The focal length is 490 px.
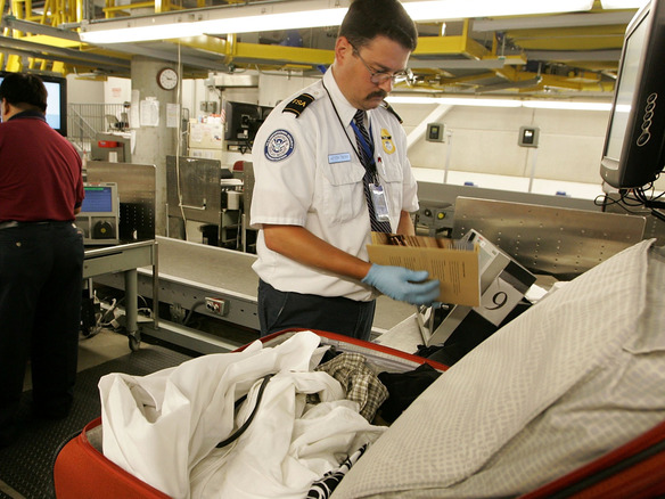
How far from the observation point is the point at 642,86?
1157 millimetres

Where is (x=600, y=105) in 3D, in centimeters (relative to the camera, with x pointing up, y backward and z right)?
(192, -676, 356)

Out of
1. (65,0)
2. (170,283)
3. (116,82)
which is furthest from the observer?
(116,82)

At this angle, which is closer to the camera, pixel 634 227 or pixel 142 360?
pixel 634 227

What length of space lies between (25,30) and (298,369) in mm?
4173

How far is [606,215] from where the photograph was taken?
2546mm

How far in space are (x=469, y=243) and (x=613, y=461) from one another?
40.6 inches

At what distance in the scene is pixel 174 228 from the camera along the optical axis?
18.2ft

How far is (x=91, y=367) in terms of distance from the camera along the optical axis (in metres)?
3.25

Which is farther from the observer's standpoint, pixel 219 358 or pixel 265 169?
pixel 265 169

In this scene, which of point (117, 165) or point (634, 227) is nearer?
point (634, 227)

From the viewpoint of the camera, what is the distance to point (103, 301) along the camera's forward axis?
13.3 feet

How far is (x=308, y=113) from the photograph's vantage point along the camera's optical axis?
1.47 m

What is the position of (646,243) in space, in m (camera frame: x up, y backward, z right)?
(0.01, -0.79, 0.49)

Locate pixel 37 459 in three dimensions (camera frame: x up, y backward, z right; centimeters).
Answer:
(-102, -227, -144)

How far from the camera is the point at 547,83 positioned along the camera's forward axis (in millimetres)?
5793

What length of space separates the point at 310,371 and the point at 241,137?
5.12m

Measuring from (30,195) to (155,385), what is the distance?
1754mm

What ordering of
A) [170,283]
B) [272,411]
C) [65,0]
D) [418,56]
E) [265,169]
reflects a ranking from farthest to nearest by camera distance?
[65,0] > [418,56] > [170,283] > [265,169] > [272,411]

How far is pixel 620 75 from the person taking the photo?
5.52ft

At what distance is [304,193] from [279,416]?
776mm

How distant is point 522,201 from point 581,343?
453 centimetres

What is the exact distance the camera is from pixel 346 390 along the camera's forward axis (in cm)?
94
